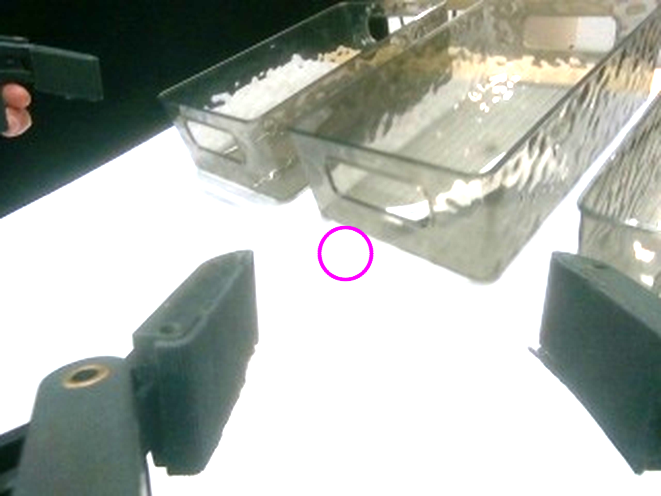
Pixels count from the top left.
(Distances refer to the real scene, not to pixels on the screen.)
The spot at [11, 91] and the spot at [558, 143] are 31.8cm apart.
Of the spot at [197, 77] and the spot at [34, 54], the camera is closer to the spot at [34, 54].
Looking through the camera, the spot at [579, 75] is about 38.7cm away.
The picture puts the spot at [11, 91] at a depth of 27.1cm.
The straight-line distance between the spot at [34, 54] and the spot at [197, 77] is 18.0cm.
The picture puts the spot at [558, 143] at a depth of 25.0cm.
